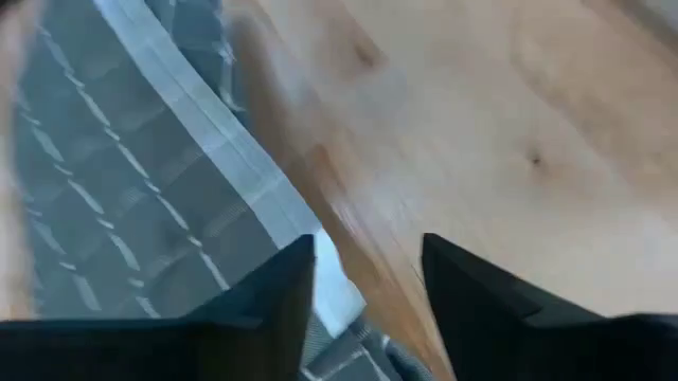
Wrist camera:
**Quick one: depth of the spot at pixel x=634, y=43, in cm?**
14.3

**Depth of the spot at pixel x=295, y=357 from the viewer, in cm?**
7.9

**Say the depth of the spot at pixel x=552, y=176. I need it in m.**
0.141

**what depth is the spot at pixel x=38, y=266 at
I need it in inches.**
8.8

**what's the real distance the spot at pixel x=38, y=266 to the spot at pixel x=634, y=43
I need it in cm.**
34.9

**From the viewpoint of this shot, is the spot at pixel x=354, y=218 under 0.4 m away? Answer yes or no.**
yes

